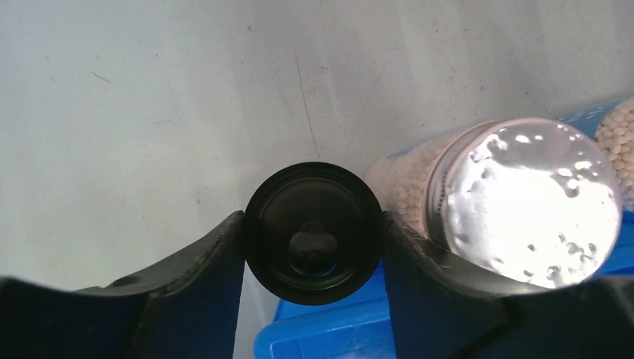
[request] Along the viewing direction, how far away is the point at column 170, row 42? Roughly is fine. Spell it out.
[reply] nine inches
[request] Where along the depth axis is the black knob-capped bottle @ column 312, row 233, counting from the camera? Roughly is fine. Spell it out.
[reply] five inches
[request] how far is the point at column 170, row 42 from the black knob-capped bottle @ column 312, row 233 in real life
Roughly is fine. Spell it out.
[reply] eight inches
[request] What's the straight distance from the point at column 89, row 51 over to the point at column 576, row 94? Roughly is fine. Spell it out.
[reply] fifteen inches
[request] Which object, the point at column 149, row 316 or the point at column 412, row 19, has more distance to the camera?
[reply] the point at column 412, row 19
